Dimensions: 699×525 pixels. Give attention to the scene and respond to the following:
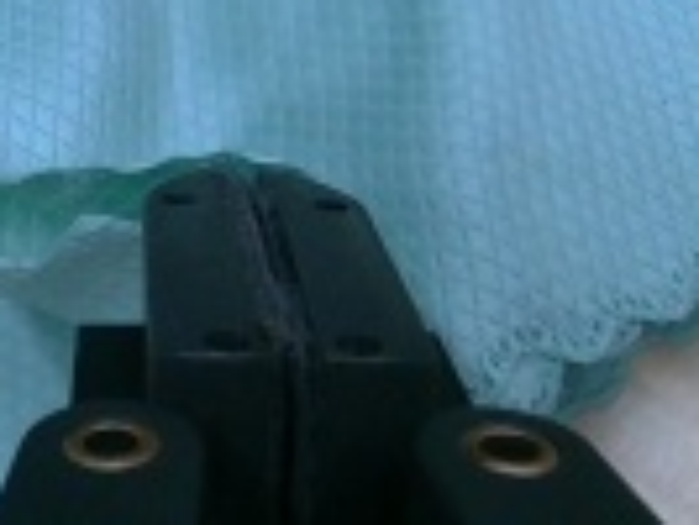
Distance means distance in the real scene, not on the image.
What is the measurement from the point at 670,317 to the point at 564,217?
16mm

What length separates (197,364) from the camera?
0.248 feet

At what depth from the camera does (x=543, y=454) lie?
74 millimetres

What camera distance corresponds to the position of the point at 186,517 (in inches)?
2.48

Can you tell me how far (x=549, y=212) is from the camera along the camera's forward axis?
126 mm

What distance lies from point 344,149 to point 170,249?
0.162ft

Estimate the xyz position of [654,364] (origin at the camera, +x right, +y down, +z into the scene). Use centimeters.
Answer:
(3.6, 1.2, 14.7)

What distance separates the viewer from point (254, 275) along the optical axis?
0.09m

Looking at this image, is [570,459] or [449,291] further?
[449,291]

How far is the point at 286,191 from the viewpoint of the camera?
10.0 cm

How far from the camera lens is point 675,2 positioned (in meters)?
0.15

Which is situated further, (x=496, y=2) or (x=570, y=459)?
(x=496, y=2)

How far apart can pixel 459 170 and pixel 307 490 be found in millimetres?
57

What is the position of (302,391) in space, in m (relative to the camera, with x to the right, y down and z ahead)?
(-0.003, 0.009, 0.078)

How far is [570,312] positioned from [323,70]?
42 millimetres

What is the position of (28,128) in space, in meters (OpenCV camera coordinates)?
(-0.035, -0.015, 0.122)

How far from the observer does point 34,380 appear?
0.13 metres

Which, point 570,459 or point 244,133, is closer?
point 570,459

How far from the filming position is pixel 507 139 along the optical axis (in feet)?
0.43
